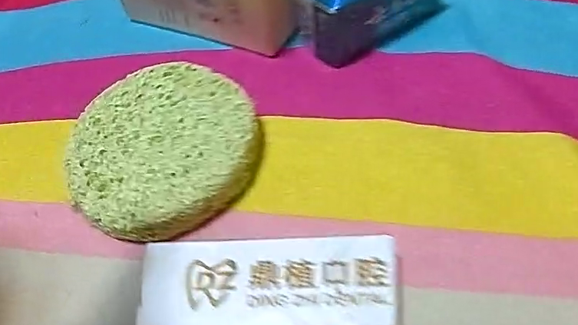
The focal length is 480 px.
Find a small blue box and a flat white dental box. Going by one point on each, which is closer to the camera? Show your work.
Small blue box: at (375, 2), depth ≈ 18.1 cm
Flat white dental box: at (271, 290), depth ≈ 13.8 cm
Compare the depths: 13.8 < 18.1
Closer to the camera: flat white dental box
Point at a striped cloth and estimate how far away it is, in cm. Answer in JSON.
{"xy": [545, 163], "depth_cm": 16.8}
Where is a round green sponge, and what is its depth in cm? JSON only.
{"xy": [161, 151], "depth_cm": 16.7}
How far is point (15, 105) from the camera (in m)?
0.21
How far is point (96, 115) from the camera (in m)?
0.18
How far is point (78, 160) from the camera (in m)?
0.17
